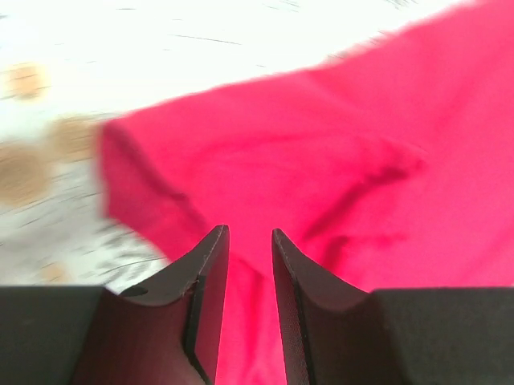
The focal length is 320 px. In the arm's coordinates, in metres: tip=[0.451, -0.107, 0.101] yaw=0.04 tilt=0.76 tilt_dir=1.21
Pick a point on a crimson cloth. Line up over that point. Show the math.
Crimson cloth: at (375, 154)
Spot straight below the gripper: (210, 200)
Offset right in the picture ≈ 0.137 m
Offset up in the picture ≈ 0.030 m
Picture right, in the arm's axes = (cos(yaw), sin(yaw)) = (cos(0.04), sin(0.04)) = (0.999, 0.040)
Picture up, in the arm's axes = (-sin(yaw), cos(yaw)) = (-0.040, 0.999)
Move = offset right · picture right + offset up · picture up = 0.137 · (0.999, 0.040) + 0.030 · (-0.040, 0.999) = (0.136, 0.035) m
Goal = tip + move = (0.451, -0.107) + (0.136, 0.035) = (0.587, -0.072) m
Length of the move = √(0.136² + 0.035²) = 0.140 m
Lined up to begin with (within 0.02 m)? 0.140 ≥ 0.02, so no
